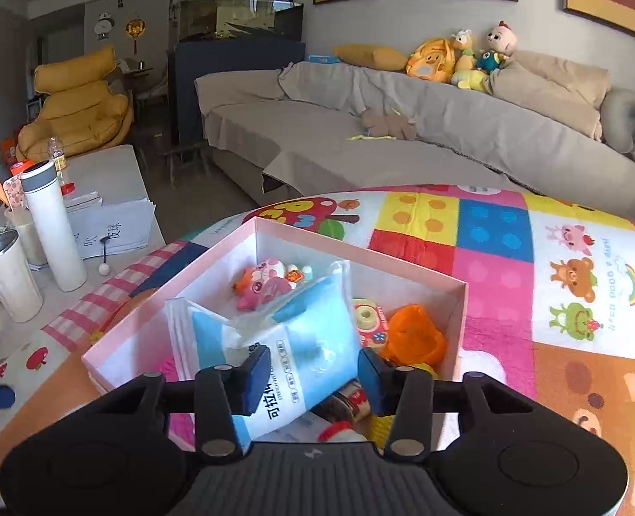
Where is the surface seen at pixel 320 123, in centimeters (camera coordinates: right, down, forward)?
(1.7, -61.0, 136.9)

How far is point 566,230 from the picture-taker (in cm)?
32.8

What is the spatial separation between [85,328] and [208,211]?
4.352ft

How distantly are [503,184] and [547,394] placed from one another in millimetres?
883

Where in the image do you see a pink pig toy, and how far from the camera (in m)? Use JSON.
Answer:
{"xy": [263, 285], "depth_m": 0.260}

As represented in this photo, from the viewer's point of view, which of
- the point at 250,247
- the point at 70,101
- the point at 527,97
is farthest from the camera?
the point at 70,101

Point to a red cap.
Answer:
[331, 431]

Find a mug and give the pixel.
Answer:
[7, 277]

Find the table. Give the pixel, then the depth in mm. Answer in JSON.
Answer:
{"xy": [115, 167], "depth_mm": 951}

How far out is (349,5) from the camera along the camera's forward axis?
5.418ft

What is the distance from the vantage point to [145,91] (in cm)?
327.3

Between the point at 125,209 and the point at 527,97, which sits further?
the point at 527,97

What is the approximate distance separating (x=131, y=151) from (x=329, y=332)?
1.328 metres

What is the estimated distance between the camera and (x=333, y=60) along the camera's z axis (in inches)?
68.05

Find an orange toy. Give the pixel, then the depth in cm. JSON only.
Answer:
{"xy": [414, 336], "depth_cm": 23.9}

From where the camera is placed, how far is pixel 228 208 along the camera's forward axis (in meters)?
1.533

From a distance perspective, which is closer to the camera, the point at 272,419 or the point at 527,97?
the point at 272,419

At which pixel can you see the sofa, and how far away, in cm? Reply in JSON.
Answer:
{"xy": [351, 128], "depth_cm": 130.8}

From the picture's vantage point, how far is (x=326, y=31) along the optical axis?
189.0cm

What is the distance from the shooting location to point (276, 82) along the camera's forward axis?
1974 mm

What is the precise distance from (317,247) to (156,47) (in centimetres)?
468.8

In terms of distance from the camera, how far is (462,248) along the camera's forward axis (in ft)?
1.131

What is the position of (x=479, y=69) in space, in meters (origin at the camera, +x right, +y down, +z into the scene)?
(0.691, -0.817, 1.072)
